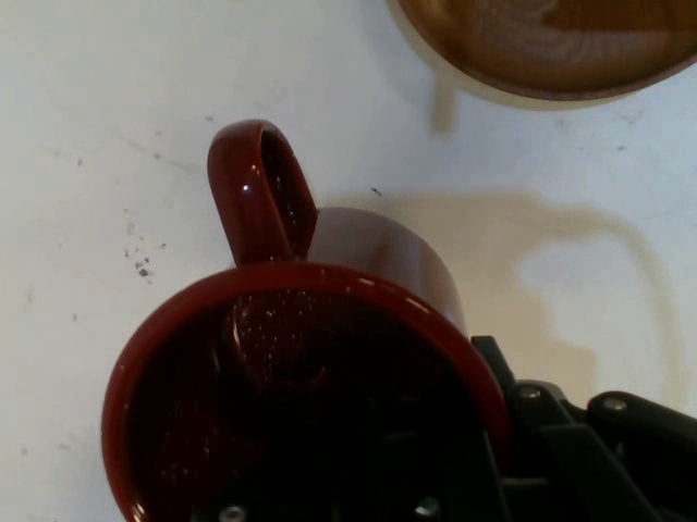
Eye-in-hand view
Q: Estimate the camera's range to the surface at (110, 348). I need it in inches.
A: around 13.1 in
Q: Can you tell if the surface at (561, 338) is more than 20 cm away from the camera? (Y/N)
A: Y
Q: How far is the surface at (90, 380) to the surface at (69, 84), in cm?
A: around 14.7 cm
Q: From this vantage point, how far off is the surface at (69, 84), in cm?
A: around 32.3 cm
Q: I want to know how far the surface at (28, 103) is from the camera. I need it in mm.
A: around 329 mm
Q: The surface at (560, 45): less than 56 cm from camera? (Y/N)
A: Y
